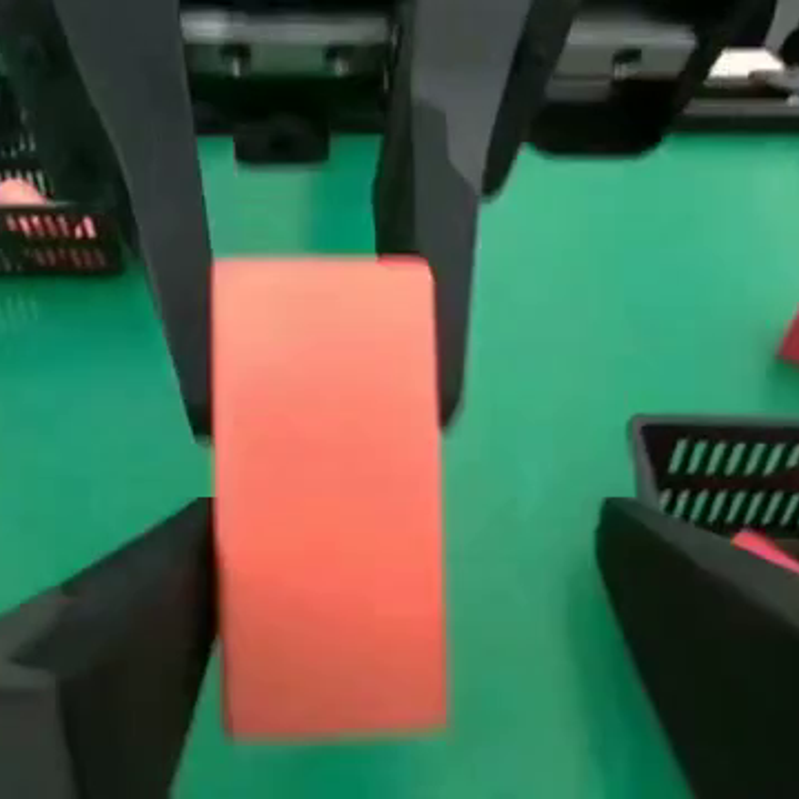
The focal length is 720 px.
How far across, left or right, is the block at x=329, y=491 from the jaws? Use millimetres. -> 12 mm left
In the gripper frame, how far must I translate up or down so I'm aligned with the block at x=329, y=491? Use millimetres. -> 15 mm up
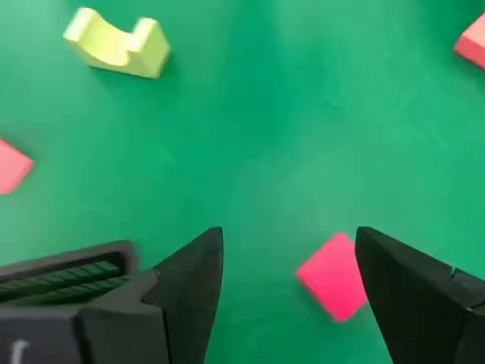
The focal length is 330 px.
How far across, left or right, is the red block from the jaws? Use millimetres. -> 22 mm right
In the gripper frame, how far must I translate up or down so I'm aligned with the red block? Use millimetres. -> 31 mm down
